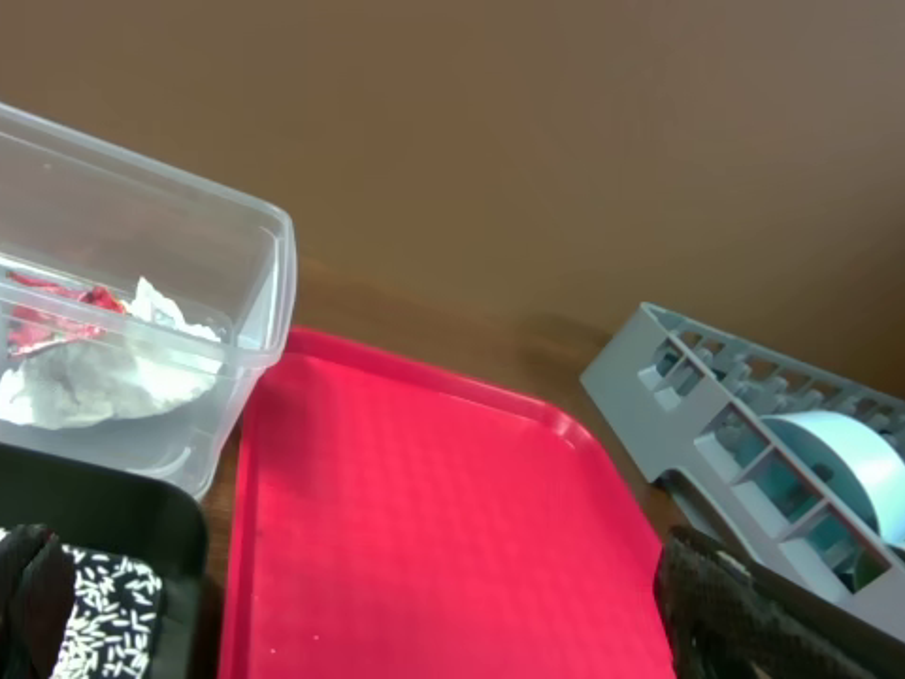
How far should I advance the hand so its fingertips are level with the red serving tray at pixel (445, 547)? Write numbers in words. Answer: One hundred ninety-four millimetres
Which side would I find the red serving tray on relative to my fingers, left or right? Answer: Right
